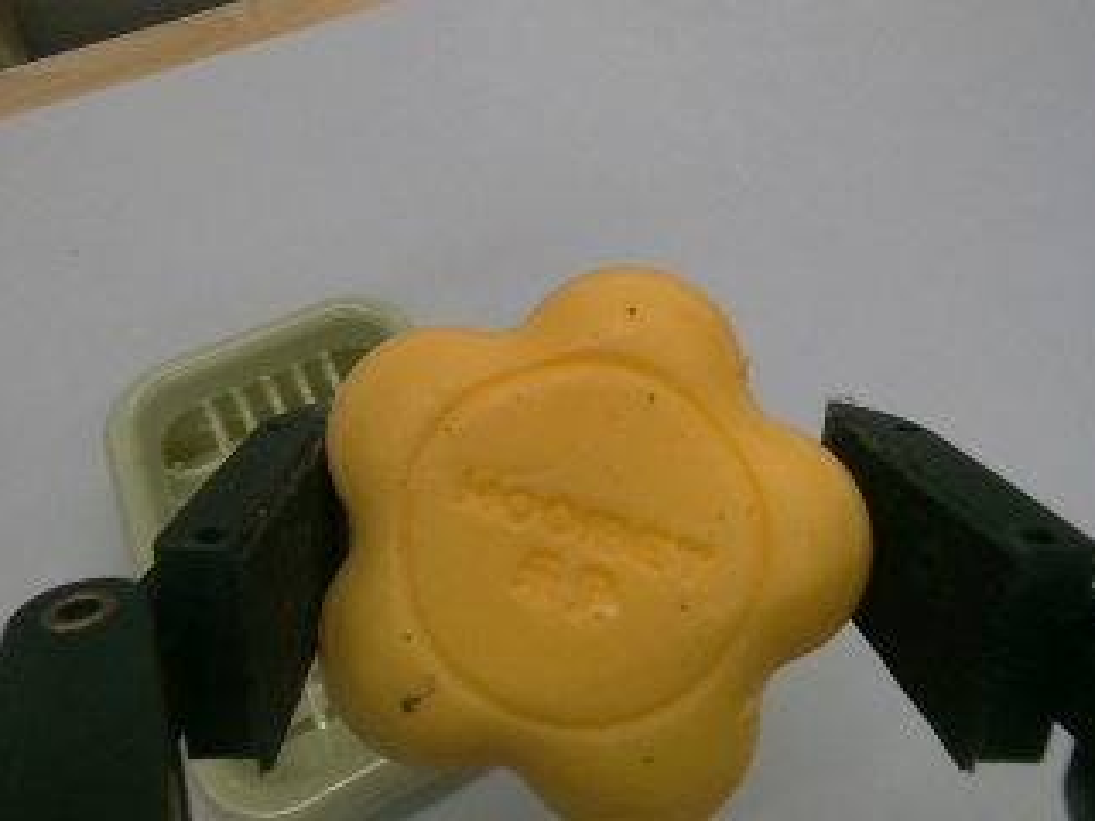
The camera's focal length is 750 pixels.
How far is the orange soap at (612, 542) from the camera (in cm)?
7.6
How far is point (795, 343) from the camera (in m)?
0.24
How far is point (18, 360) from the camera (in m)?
0.24
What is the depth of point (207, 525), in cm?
6.9
